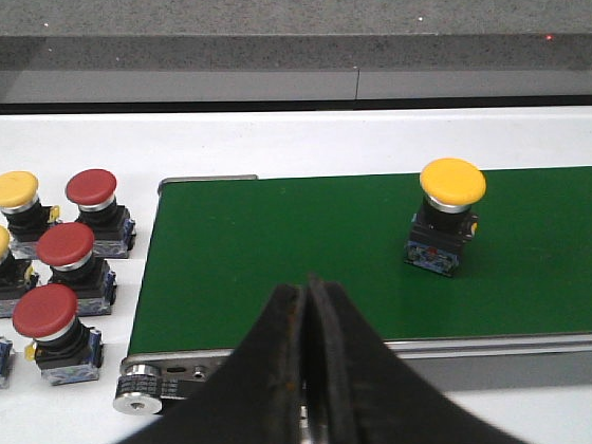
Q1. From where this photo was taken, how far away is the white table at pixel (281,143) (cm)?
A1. Around 55.5 centimetres.

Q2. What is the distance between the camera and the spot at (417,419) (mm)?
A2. Around 67 millimetres.

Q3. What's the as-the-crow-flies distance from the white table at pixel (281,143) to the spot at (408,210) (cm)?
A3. Around 20.6 centimetres.

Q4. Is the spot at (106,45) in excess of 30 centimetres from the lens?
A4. Yes.

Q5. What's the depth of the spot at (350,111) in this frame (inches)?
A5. Around 23.3 inches.

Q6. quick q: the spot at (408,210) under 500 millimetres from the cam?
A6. Yes.

